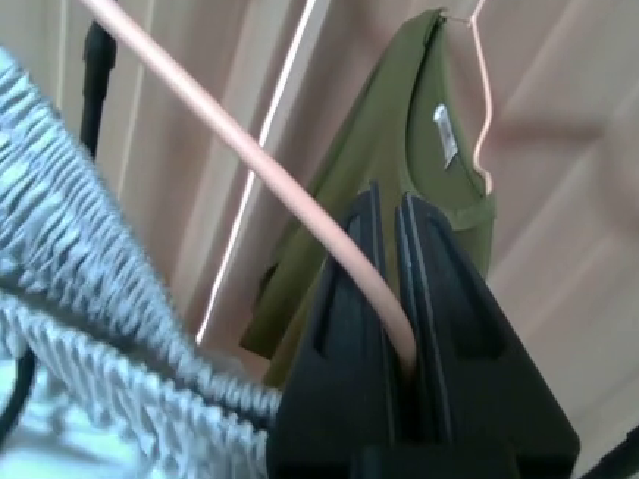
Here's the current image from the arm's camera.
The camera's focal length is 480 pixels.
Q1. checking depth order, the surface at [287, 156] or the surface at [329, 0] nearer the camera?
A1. the surface at [329, 0]

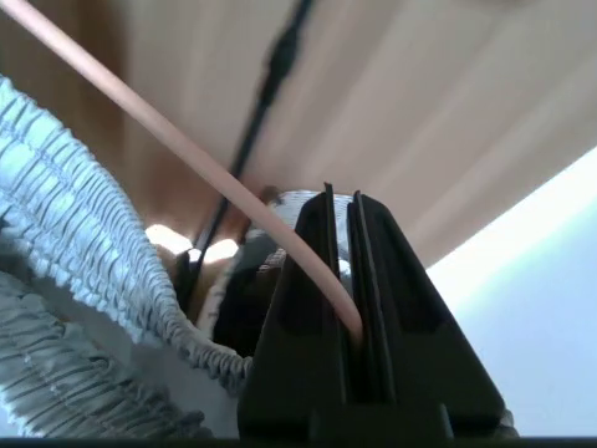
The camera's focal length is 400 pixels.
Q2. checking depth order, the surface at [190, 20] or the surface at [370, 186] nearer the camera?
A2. the surface at [190, 20]

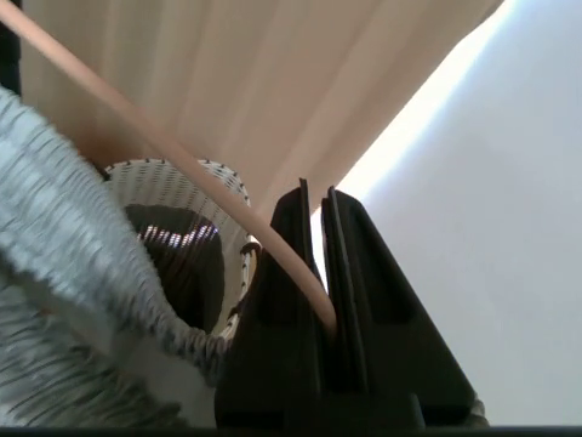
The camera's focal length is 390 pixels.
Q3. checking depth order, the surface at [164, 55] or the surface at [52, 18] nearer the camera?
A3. the surface at [52, 18]

